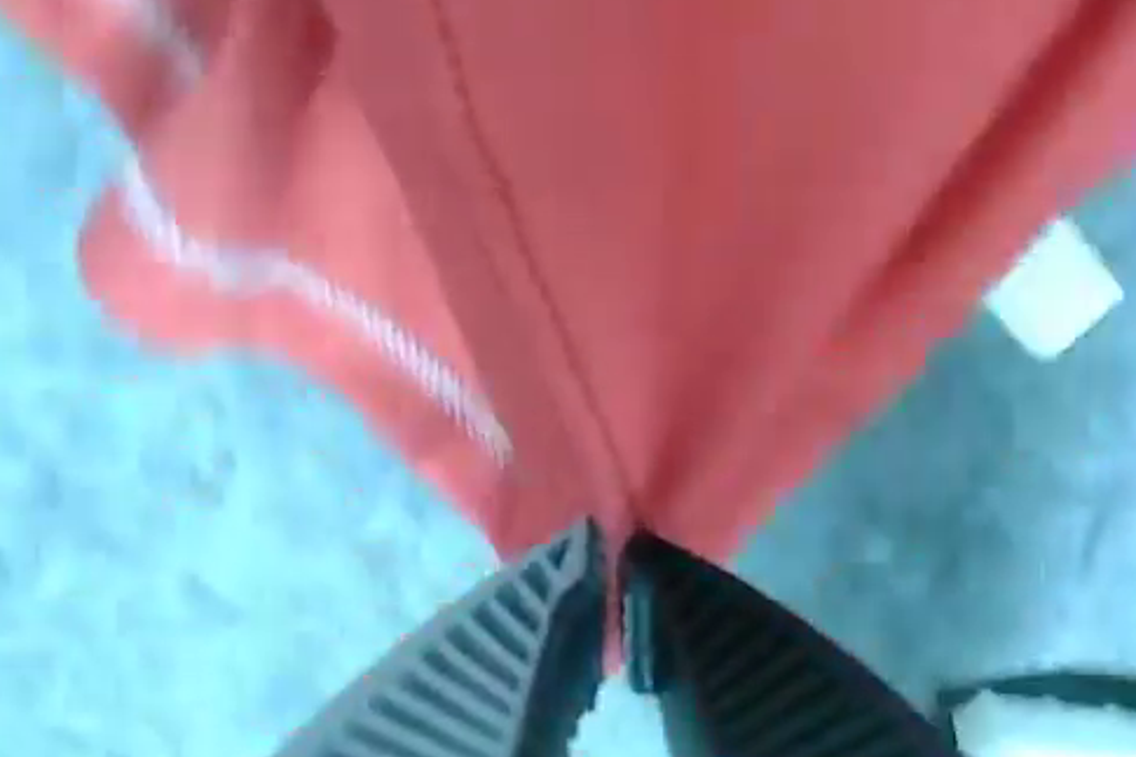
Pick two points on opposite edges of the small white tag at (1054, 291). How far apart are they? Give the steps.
Actual span ~ 1.9 cm
Edge pixels: (1011, 335), (1094, 252)
Apparent span = sqrt((1094 - 1011)**2 + (335 - 252)**2) = 117 px
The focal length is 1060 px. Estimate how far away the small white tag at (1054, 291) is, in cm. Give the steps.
Depth = focal length * actual span / apparent span = 1060 * 1.9 / 117 = 17.2 cm
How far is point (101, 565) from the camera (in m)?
0.203
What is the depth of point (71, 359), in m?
0.170
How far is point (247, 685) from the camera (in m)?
0.224
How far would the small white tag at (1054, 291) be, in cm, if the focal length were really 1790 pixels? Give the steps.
Depth = focal length * actual span / apparent span = 1790 * 1.9 / 117 = 29.1 cm
